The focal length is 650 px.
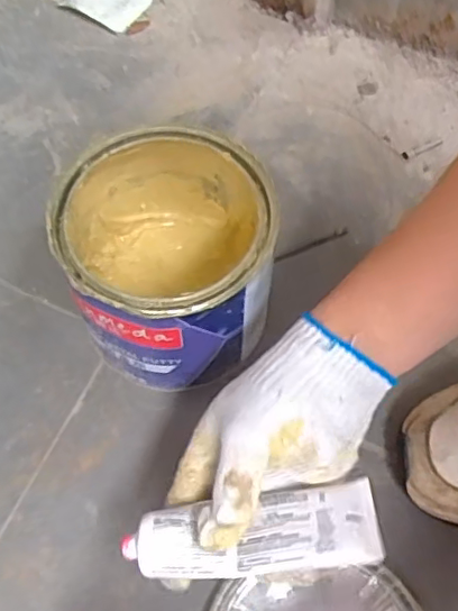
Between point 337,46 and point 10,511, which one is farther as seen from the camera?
point 337,46

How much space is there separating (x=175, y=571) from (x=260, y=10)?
616 mm

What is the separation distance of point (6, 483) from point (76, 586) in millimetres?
95

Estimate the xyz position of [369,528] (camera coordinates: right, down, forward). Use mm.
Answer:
(77, 122, 359)

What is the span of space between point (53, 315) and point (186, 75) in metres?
0.307

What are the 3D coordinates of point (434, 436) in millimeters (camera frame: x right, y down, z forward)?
(147, 93, 467)

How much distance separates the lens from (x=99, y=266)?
1.850 ft

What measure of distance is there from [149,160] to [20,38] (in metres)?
0.313

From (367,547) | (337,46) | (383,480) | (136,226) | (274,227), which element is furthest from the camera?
(337,46)

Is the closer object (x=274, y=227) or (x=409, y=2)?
(x=274, y=227)

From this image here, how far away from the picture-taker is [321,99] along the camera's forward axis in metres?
0.670

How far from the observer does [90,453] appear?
508 mm

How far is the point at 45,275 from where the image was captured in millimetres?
587

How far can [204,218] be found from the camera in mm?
578

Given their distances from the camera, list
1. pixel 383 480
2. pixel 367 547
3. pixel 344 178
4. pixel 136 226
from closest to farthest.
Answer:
pixel 367 547 < pixel 383 480 < pixel 136 226 < pixel 344 178

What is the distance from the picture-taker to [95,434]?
515mm

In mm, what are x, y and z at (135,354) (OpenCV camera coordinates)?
(-70, 36, 480)

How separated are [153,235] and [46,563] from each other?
0.913 feet

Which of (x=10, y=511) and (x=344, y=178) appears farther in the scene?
(x=344, y=178)

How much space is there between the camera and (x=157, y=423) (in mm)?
518

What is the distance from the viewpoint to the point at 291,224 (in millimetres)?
619

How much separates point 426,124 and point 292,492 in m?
0.440

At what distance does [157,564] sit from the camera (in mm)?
367
